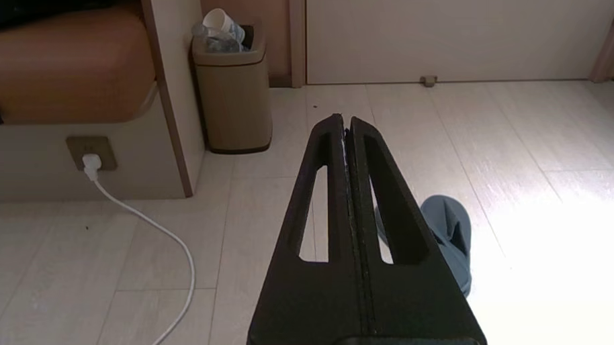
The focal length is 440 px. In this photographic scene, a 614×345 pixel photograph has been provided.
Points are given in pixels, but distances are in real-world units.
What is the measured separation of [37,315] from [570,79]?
5.270ft

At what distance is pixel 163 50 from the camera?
818 millimetres

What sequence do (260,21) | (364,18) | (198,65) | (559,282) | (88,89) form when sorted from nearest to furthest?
(88,89)
(559,282)
(198,65)
(260,21)
(364,18)

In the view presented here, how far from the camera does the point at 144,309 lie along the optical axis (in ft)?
2.718

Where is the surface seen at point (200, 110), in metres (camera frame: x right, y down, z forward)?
(-0.272, -0.160, 1.111)

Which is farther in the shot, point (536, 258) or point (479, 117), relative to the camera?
point (479, 117)

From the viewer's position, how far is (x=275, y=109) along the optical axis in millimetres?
1308

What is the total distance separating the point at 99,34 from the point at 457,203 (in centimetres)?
81.0

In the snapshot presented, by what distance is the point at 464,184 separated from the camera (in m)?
1.071

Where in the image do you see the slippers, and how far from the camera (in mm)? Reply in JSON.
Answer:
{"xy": [449, 231], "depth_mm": 919}

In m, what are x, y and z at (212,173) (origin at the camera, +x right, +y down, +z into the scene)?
(-0.238, 0.001, 1.105)

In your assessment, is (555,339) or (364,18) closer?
(555,339)

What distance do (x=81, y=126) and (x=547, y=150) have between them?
3.736 feet

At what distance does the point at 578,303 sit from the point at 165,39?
0.935 meters

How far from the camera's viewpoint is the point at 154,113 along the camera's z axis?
34.44 inches

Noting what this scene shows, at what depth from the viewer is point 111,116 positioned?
2.439 ft

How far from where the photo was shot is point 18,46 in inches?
26.95

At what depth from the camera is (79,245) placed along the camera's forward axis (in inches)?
36.92
